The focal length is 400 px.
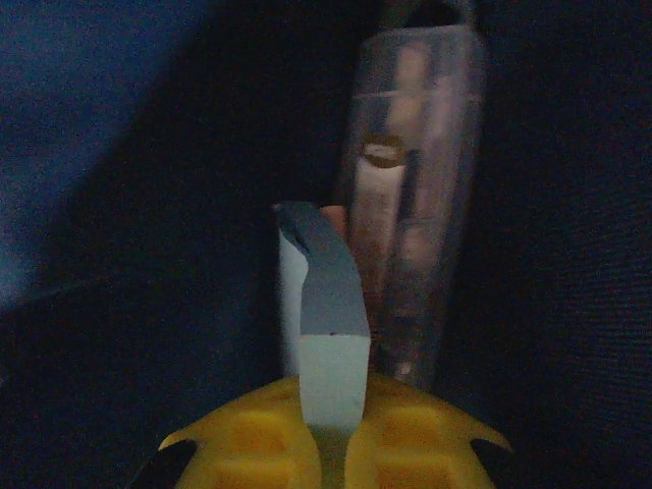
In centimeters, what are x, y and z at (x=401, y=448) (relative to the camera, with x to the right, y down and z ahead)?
(1.1, 3.1, 6.1)

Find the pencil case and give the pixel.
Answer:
[408, 204]

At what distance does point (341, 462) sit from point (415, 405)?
0.017 meters

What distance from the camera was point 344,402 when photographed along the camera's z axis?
6.9 cm

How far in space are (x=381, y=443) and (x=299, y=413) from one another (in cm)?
1.7

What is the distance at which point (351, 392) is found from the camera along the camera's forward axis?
0.069 metres

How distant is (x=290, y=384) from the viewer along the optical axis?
0.283 ft

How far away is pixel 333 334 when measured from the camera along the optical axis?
0.066m

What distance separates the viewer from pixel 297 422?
0.070 m

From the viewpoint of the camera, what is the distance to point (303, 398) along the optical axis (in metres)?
0.069

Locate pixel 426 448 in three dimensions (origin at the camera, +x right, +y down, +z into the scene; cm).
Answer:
(1.5, 3.2, 6.1)

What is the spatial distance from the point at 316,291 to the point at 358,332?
13 mm

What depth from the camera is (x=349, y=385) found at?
0.068m

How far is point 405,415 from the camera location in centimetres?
7.2
